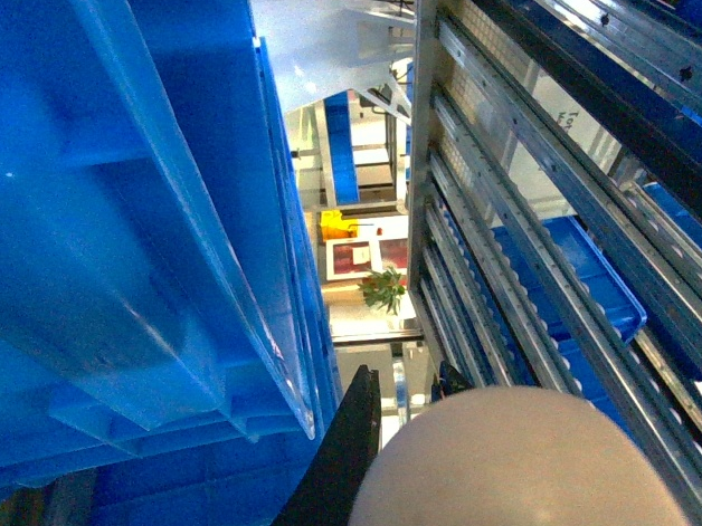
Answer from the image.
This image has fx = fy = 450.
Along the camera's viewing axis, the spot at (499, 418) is 7 cm out.
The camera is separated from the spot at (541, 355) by 62 cm.
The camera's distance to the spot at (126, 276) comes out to 9 cm.
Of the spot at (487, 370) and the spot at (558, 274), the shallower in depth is the spot at (558, 274).
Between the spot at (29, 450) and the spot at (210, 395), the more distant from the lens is the spot at (29, 450).
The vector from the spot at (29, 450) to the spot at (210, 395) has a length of 8 cm.
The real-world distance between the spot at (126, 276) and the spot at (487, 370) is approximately 88 cm.
